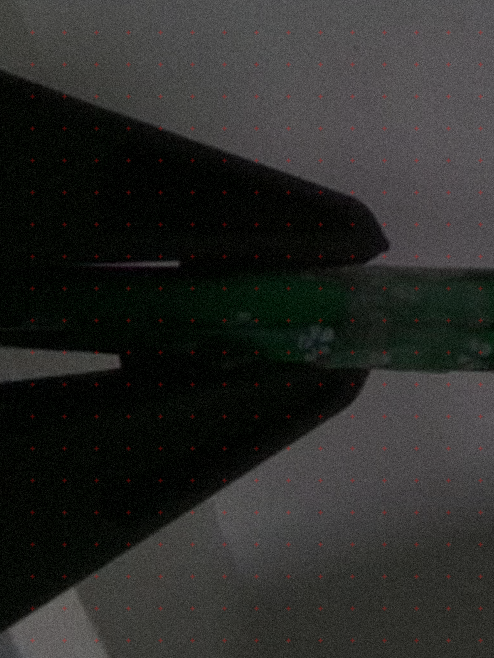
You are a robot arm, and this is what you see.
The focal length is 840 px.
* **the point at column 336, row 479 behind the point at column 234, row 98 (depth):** 0.05 m
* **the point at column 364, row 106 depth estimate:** 0.28 m
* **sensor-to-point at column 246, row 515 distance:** 0.33 m
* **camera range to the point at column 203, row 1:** 0.26 m
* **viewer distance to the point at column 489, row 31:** 0.27 m
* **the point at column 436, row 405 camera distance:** 0.32 m
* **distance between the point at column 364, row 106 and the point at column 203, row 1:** 0.06 m
